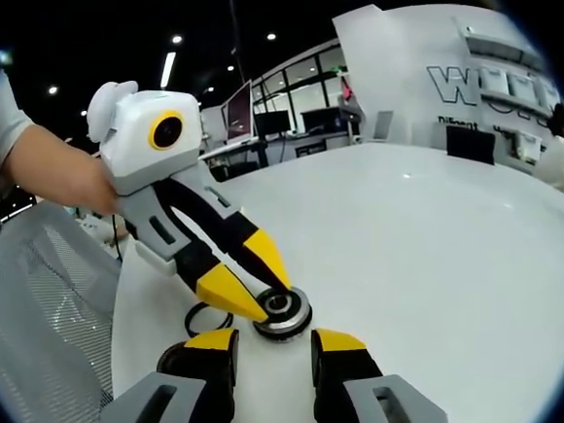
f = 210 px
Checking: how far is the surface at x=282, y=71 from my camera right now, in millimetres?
3415
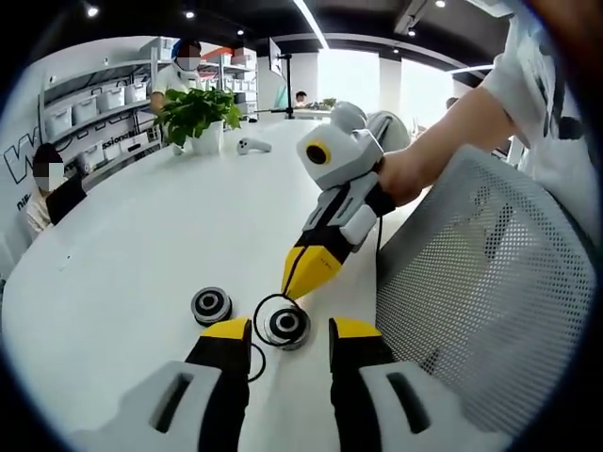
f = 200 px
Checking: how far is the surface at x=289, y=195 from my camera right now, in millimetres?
389
